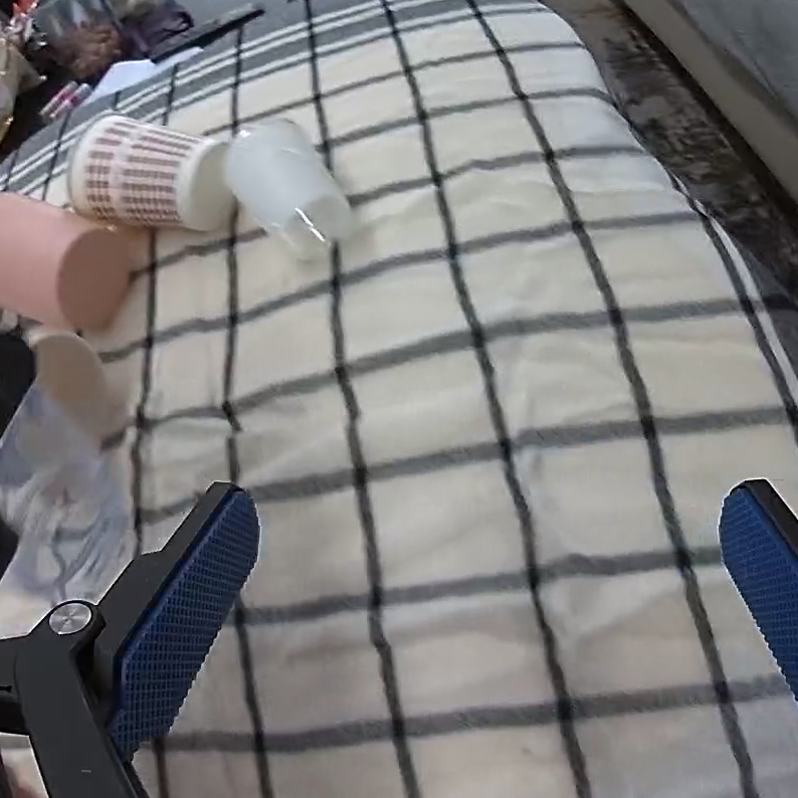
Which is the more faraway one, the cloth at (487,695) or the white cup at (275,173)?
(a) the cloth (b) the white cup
b
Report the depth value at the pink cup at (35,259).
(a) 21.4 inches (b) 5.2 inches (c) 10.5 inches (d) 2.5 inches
c
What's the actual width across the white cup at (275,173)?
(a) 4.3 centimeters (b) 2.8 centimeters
a
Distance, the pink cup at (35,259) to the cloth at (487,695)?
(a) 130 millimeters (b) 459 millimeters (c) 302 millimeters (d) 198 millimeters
c
